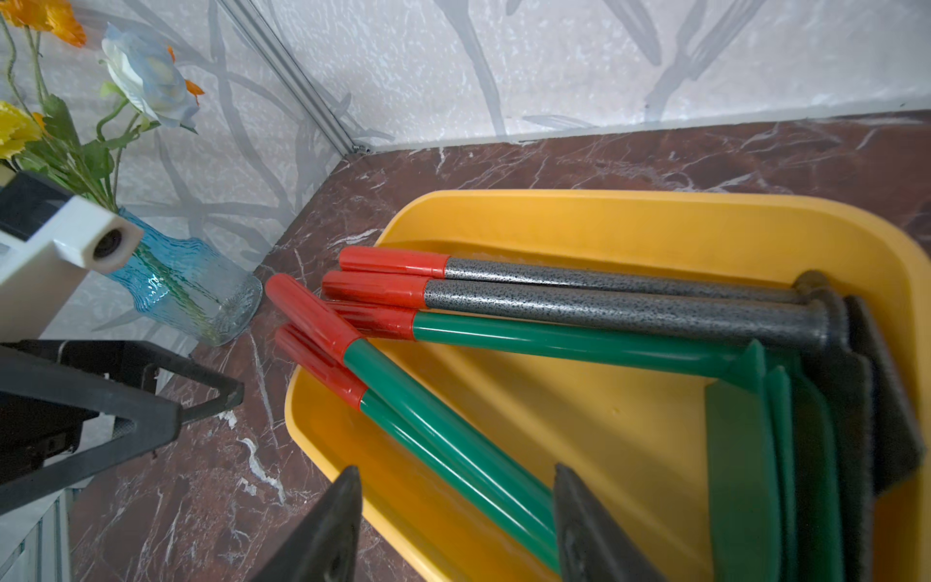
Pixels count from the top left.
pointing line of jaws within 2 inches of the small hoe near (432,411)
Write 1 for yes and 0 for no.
0

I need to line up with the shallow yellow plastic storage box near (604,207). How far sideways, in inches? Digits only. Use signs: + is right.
+4

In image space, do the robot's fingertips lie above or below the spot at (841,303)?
below

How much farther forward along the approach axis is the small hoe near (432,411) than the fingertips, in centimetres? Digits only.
9

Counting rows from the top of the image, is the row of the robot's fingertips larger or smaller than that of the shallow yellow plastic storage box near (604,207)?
larger

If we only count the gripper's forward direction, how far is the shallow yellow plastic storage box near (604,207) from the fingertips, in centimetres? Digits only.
19

